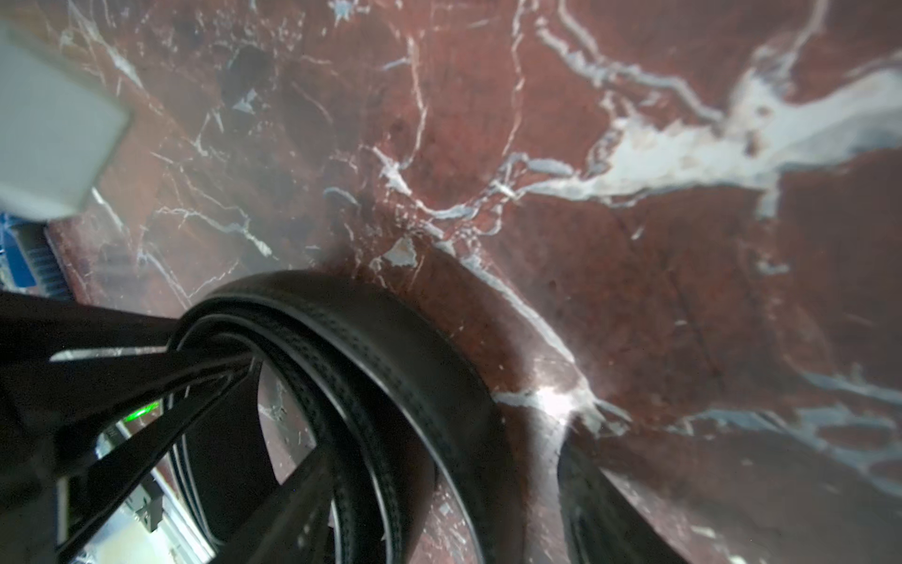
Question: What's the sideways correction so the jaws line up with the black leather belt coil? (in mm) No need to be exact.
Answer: 12 mm left.

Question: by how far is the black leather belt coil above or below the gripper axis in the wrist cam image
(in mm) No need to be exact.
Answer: 26 mm up.

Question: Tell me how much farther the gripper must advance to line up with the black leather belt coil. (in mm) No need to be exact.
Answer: ~5 mm.

